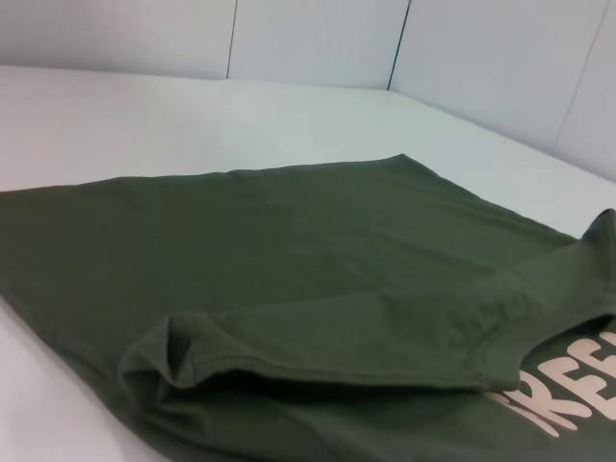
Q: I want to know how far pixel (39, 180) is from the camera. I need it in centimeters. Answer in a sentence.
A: The z-distance from the camera to pixel (39, 180) is 48.7 cm.
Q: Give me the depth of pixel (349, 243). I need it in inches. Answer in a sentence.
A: Relative to the camera, pixel (349, 243) sits at a depth of 19.3 in.
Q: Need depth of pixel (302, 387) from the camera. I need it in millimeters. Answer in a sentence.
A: Pixel (302, 387) lies at roughly 303 mm from the camera.
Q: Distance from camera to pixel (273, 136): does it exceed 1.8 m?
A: no
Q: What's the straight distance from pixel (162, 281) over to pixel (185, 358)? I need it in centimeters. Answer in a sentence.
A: A string stretched from pixel (162, 281) to pixel (185, 358) would measure 10.1 cm.
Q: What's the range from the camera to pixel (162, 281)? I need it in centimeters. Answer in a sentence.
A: Along the camera's viewing axis, pixel (162, 281) is 37.9 cm out.
